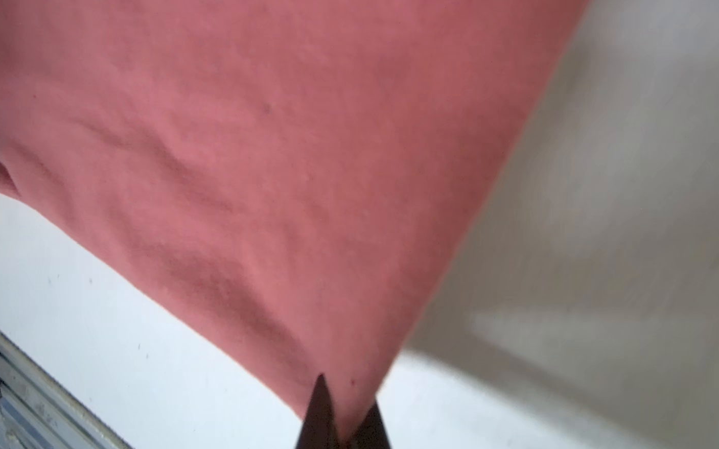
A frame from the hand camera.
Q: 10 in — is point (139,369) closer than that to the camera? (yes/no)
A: Yes.
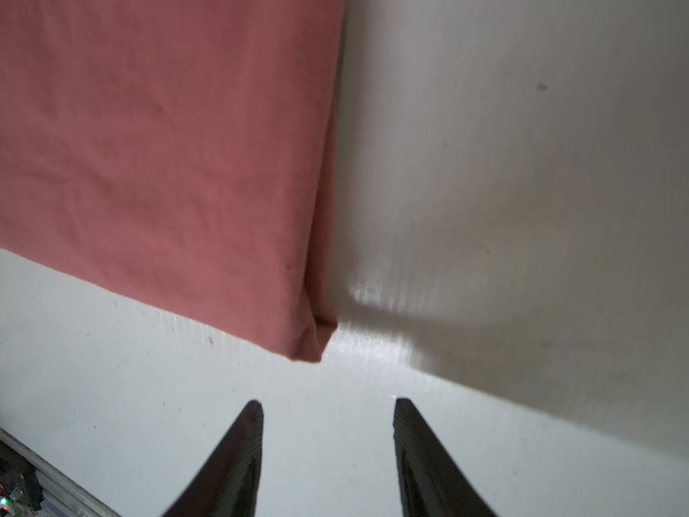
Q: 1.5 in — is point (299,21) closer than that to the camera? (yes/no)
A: No.
